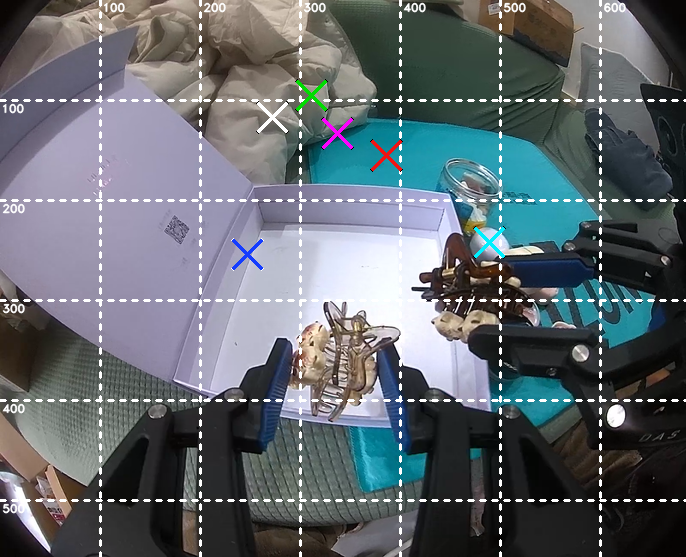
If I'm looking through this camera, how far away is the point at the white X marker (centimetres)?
29.5 cm.

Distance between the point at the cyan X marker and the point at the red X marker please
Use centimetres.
25.3 cm.

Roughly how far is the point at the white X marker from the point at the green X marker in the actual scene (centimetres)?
7.4 cm.

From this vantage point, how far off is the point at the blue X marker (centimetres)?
27.5 cm.

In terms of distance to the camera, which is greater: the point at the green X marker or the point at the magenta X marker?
The point at the magenta X marker.

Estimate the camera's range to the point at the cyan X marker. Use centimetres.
25.8 cm.

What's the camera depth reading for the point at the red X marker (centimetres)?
42.2 cm.

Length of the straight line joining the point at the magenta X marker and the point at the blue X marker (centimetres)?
33.5 cm.

